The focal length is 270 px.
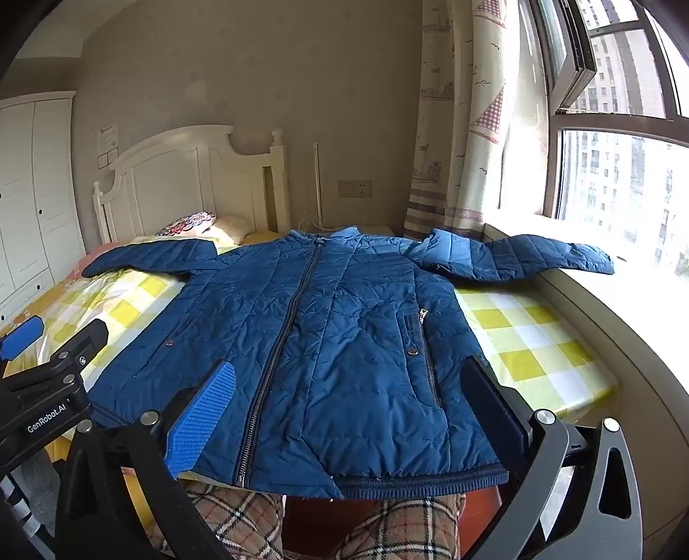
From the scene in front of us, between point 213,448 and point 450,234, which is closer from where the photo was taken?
point 213,448

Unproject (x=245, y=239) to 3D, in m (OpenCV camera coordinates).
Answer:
(-0.508, -0.207, 1.316)

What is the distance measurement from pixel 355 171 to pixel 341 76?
543 millimetres

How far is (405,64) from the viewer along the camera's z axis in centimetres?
104.5

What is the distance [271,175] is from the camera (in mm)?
1320

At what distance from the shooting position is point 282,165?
128.1 cm

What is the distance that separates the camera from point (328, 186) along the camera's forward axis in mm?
1378

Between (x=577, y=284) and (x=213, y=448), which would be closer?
(x=213, y=448)

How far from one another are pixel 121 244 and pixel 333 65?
171.9cm

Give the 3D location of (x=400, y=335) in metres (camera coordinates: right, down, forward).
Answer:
(0.073, 0.073, 0.345)

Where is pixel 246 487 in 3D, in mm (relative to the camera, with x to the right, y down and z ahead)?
(-86, 178, 170)

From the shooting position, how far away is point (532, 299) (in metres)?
0.439

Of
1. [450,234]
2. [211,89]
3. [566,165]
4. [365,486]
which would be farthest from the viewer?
[211,89]

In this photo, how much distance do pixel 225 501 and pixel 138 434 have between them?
382 millimetres

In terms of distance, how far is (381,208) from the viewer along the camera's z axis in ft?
4.674

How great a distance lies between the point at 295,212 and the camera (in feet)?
4.722

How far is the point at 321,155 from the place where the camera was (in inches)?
51.25

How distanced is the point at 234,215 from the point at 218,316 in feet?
3.860

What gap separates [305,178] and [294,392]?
50.80 inches

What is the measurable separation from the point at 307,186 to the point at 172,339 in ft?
3.903

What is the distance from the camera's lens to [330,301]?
1.361 ft

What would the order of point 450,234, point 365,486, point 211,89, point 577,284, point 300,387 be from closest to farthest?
point 365,486 < point 300,387 < point 577,284 < point 450,234 < point 211,89

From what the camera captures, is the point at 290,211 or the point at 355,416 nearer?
the point at 355,416
